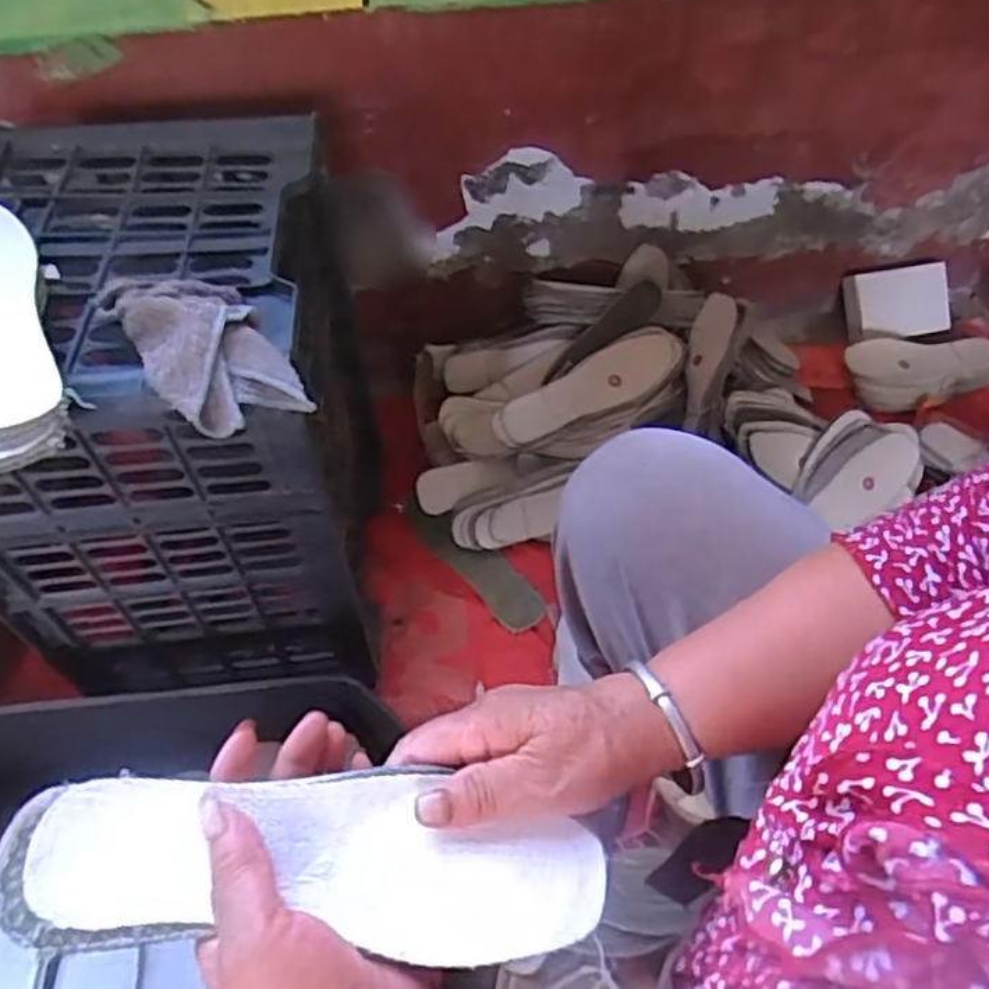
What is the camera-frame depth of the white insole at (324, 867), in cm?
32.2
